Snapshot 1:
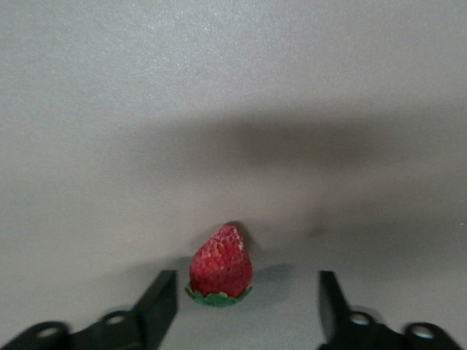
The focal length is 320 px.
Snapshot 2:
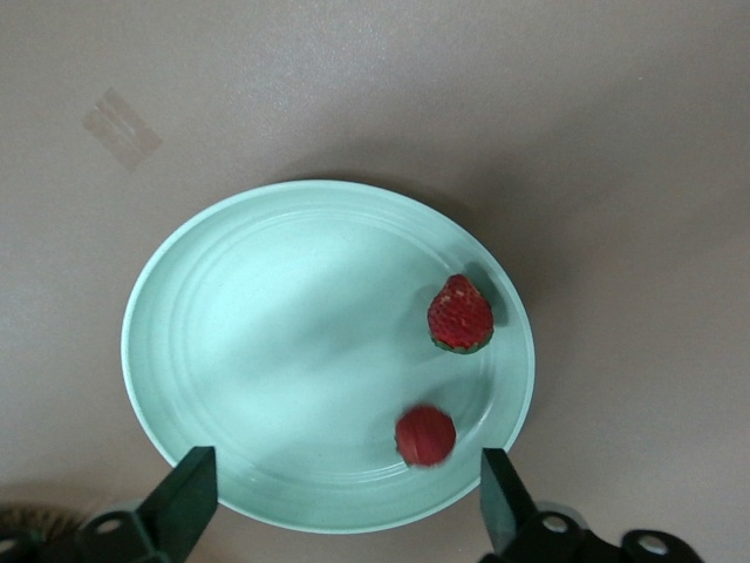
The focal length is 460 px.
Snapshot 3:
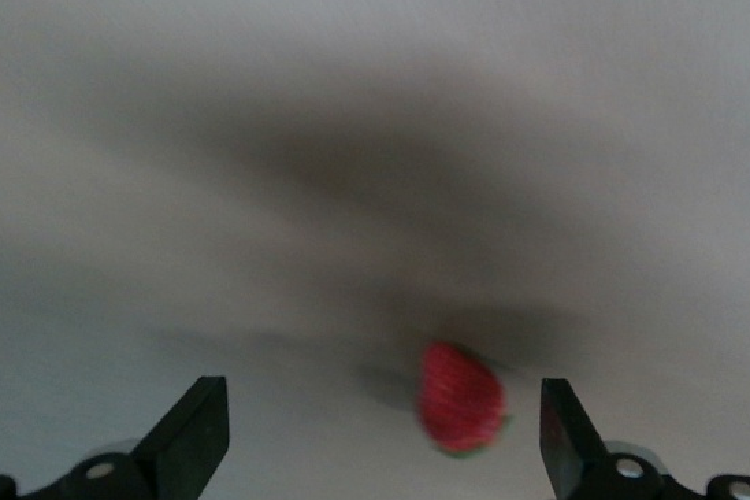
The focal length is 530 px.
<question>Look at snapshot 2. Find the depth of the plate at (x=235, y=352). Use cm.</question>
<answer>The distance between the camera and the plate at (x=235, y=352) comes out to 23.6cm.</answer>
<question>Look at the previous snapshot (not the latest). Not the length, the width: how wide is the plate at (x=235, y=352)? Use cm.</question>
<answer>For the plate at (x=235, y=352), the width is 19.2cm.</answer>
